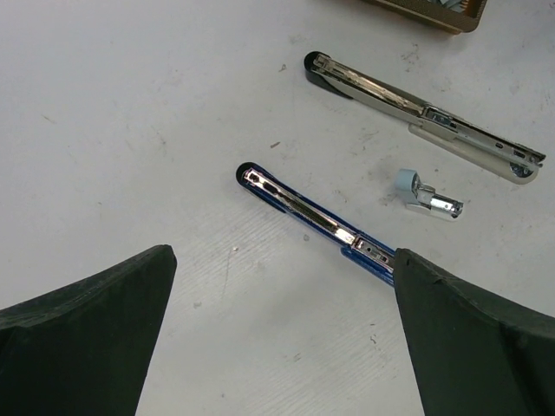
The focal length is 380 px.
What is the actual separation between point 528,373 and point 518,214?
419mm

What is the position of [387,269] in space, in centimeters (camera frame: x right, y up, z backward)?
(11.3, -6.4, -38.0)

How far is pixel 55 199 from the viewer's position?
1.389 feet

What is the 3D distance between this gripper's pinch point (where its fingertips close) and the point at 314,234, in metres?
0.266

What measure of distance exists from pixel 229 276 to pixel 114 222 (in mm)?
140

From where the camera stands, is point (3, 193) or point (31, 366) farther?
point (3, 193)

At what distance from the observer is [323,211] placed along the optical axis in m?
0.390

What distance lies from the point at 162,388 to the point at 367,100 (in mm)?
381

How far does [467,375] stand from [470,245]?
1.204ft

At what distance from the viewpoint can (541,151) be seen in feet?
1.373

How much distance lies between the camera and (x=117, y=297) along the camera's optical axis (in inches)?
4.13

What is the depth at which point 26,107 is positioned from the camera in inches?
17.24

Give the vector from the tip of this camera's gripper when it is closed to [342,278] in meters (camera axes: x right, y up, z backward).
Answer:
(0.070, -0.058, -0.256)

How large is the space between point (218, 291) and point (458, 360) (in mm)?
340

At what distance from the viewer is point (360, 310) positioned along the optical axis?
400mm

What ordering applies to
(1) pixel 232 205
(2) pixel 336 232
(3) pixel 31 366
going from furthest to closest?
1. (1) pixel 232 205
2. (2) pixel 336 232
3. (3) pixel 31 366

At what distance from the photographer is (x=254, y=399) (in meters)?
0.391

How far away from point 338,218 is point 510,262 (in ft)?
0.663

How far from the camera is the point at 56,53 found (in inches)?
17.55

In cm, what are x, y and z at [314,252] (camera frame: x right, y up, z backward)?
(4.1, -4.9, -41.0)

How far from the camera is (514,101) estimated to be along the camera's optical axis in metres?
0.427

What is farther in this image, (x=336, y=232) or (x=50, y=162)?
(x=50, y=162)

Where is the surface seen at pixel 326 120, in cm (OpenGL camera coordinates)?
(5.7, 10.0, -42.9)

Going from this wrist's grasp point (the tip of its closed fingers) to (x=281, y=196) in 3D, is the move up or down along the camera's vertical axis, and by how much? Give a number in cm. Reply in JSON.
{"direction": "up", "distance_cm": 3.1}

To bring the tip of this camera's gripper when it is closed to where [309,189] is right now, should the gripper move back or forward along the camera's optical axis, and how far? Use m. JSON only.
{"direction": "forward", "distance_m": 0.270}

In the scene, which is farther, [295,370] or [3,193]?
[3,193]

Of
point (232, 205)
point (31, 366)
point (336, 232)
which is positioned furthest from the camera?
point (232, 205)
